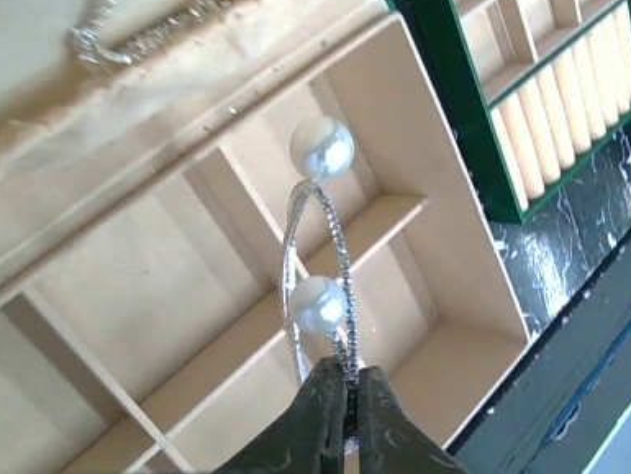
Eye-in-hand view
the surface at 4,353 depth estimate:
0.220 metres
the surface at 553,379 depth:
0.413 metres
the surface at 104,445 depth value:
0.234 metres
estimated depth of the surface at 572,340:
0.421 metres
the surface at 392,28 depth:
0.234 metres
